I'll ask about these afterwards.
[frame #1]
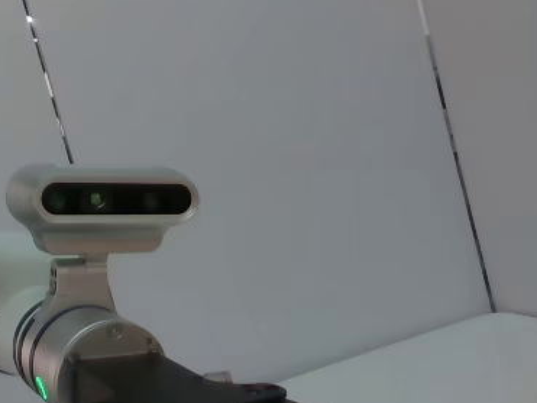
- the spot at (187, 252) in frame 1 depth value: 0.878 m
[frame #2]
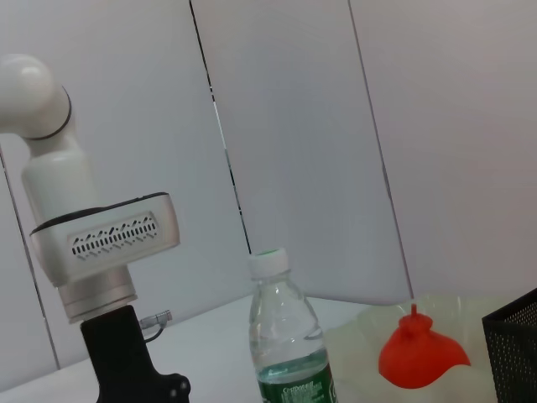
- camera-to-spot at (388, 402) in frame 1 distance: 0.758 m
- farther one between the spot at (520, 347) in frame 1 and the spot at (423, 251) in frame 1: the spot at (423, 251) in frame 1
